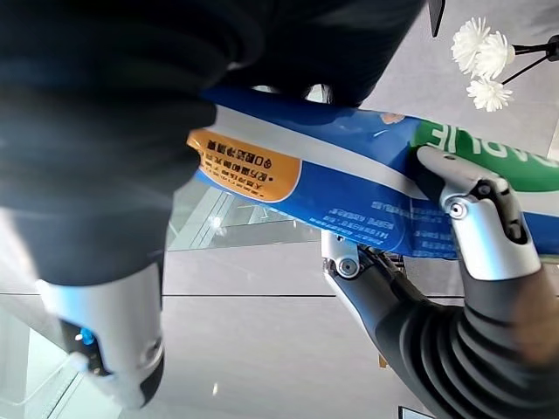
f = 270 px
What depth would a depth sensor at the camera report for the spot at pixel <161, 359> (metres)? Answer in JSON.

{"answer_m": 0.09}

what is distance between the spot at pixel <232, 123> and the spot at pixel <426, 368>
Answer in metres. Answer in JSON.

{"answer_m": 0.12}

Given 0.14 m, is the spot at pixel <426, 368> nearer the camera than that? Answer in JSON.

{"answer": true}

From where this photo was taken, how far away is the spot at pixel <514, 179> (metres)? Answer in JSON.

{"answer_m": 0.10}

